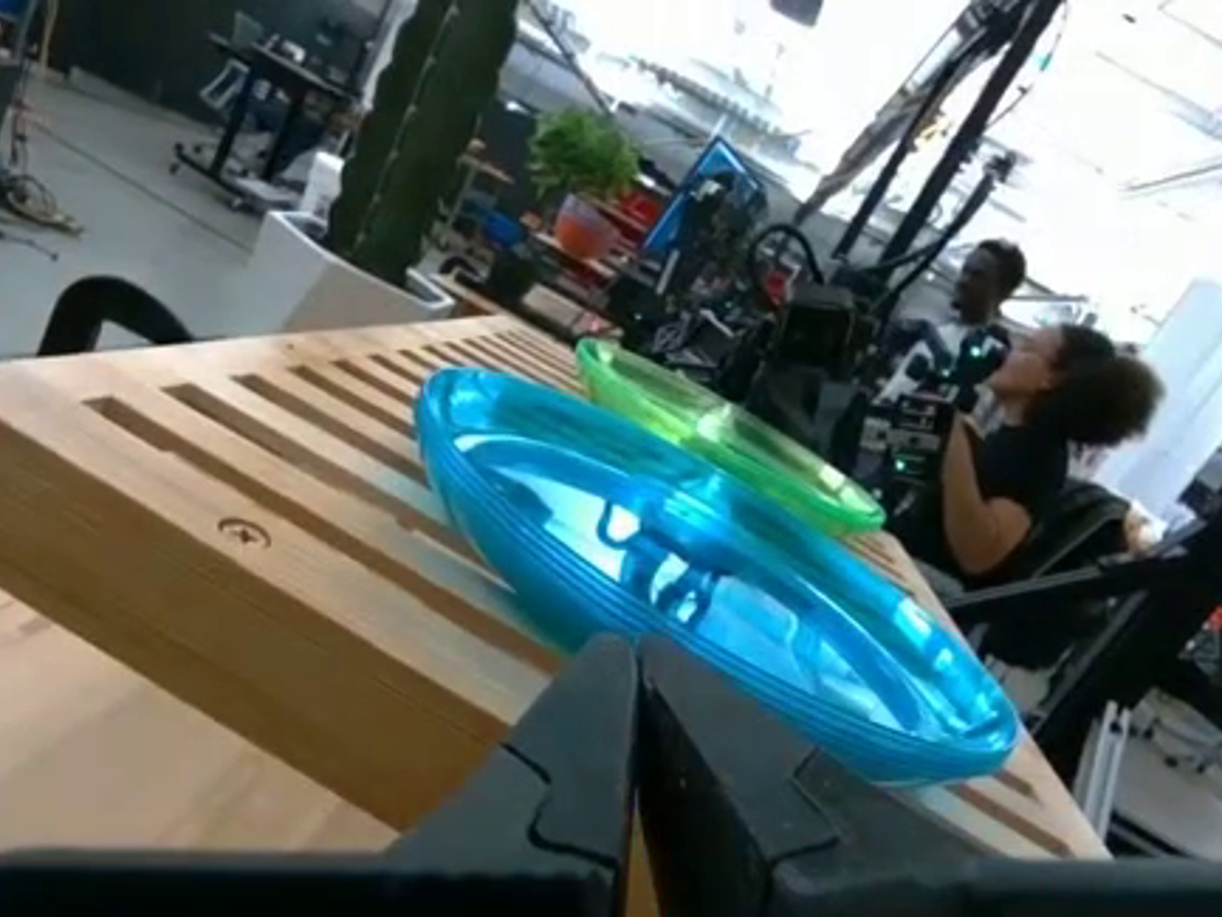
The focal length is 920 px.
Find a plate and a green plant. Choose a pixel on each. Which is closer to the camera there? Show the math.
Plate: pixel (912, 706), depth ≈ 22.3 cm
Green plant: pixel (413, 100), depth ≈ 59.7 cm
Compare the depths: 22.3 < 59.7
Closer to the camera: plate
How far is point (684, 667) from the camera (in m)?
0.093
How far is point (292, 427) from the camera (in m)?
0.206
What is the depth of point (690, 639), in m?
0.160
